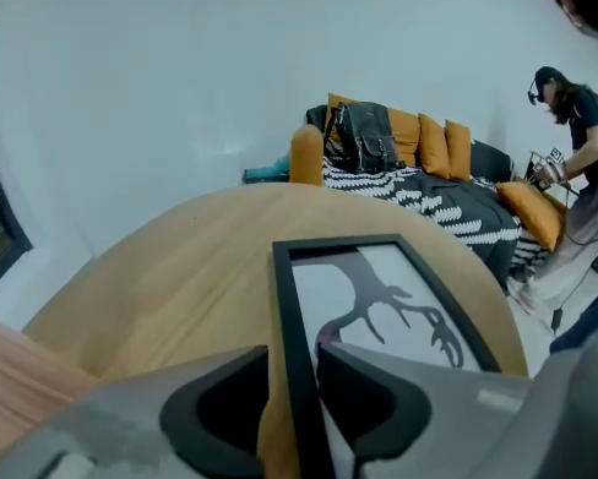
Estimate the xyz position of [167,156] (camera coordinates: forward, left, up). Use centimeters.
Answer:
(73.6, 62.9, 41.2)

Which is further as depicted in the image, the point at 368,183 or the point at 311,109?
the point at 311,109

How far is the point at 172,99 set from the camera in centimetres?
66.1

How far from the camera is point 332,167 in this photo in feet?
2.439

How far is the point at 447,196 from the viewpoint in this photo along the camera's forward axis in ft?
1.925

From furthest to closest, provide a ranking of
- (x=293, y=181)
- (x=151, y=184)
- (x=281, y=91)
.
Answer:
1. (x=281, y=91)
2. (x=151, y=184)
3. (x=293, y=181)

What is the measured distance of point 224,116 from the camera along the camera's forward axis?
975mm

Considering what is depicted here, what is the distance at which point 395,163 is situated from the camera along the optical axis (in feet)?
2.356

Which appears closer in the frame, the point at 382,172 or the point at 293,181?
the point at 293,181

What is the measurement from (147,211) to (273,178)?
68.0 cm

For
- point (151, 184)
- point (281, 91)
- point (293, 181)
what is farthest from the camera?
point (281, 91)

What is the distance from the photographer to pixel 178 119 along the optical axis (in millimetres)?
746

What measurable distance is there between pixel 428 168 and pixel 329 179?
0.562 meters

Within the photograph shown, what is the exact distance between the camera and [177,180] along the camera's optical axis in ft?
2.765

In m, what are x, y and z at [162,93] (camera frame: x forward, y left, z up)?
(0.589, 0.600, 0.668)

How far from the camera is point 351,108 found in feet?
2.023

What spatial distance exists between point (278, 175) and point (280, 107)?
41.1 cm

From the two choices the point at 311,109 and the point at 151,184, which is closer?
the point at 151,184

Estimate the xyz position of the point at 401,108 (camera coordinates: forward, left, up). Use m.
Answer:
(0.914, -0.617, 0.788)

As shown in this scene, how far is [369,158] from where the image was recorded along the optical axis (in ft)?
2.156

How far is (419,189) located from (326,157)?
41.3 centimetres

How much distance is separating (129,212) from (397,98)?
1.496 m

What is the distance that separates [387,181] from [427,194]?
0.147 metres
